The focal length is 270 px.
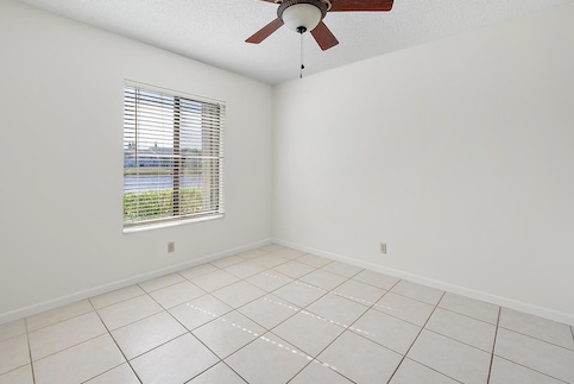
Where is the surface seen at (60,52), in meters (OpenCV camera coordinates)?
(-2.07, -1.27, 2.33)

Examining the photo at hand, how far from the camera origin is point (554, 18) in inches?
89.0

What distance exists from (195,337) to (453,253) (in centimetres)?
255

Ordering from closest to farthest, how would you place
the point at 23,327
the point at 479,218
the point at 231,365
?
the point at 231,365, the point at 23,327, the point at 479,218

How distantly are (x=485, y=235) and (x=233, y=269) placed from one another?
2.73 metres

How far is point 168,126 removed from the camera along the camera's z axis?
10.7ft

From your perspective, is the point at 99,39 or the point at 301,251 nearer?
the point at 99,39

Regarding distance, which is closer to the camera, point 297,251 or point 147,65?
point 147,65

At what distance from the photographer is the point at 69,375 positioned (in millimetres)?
1743

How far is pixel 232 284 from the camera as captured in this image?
10.0 ft

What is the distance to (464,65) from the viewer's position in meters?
2.70

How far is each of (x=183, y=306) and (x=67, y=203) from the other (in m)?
1.43

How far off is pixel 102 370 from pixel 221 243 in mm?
2185

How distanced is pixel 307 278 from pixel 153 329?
5.33ft

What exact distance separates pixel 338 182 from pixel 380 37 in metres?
1.80

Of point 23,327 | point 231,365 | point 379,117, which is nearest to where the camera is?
point 231,365

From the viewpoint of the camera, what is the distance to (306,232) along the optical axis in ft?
13.7

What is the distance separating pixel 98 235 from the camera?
272cm

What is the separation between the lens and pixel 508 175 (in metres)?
2.58

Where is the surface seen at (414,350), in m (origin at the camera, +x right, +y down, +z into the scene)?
(0.88, 1.09, 2.06)

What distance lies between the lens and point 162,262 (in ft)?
10.7

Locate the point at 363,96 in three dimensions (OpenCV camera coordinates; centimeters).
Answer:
(95, -122, 342)

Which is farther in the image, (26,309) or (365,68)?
(365,68)
